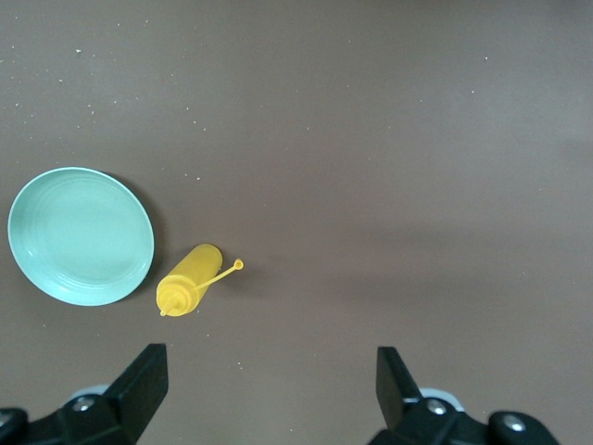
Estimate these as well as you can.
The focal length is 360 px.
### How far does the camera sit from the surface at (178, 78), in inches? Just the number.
18.6

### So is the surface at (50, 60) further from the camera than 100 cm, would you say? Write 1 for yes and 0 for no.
0

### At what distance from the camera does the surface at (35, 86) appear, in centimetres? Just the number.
47.4

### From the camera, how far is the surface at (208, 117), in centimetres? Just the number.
48.3

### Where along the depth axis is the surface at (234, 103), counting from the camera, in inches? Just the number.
18.9

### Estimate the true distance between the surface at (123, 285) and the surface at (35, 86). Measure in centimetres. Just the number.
29.1

